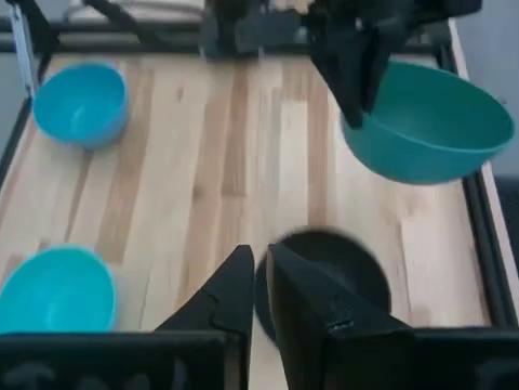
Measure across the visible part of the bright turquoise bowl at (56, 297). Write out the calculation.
True span ≈ 13.5 cm
Edges: (0, 291), (113, 288)
Span in pixels = √((113 - 0)² + (291 - 288)²) = 113 px
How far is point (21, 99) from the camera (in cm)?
63.9
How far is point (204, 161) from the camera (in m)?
0.567
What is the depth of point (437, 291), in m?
0.460
